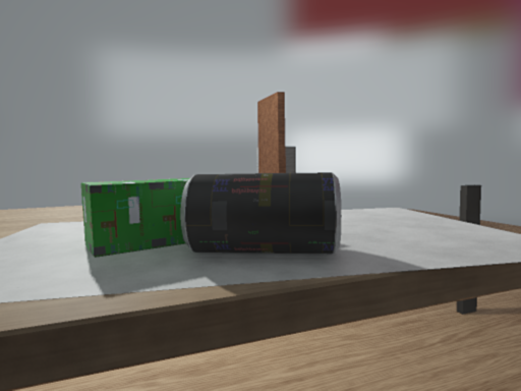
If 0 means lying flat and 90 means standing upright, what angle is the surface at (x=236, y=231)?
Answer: 73 deg
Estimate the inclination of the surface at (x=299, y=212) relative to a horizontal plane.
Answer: 81 deg
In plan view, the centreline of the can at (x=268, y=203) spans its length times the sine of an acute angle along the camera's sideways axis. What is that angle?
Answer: 83 deg
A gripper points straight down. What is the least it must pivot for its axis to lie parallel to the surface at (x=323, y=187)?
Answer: 43 deg
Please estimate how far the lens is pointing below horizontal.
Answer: 5 deg
